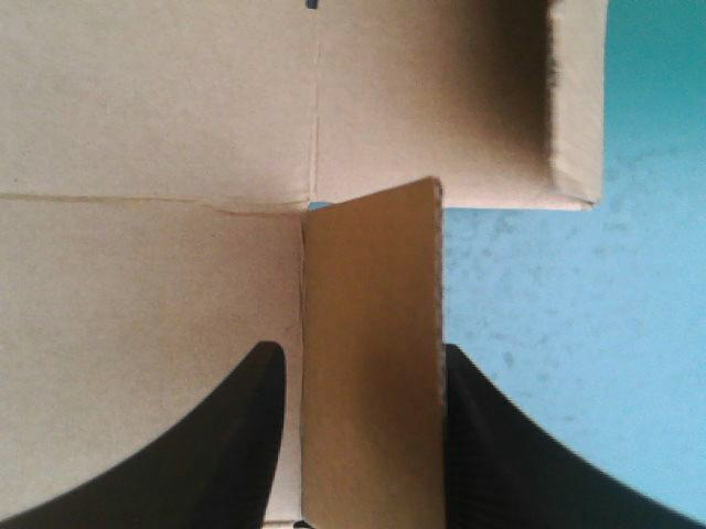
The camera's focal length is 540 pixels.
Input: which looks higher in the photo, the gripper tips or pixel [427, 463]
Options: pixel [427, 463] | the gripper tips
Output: the gripper tips
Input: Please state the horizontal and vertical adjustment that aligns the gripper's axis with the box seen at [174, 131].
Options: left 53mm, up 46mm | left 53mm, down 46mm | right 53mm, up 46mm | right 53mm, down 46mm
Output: left 53mm, up 46mm
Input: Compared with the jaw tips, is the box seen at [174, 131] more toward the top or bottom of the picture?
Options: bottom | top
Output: top
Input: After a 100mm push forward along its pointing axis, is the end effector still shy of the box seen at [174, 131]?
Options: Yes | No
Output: No
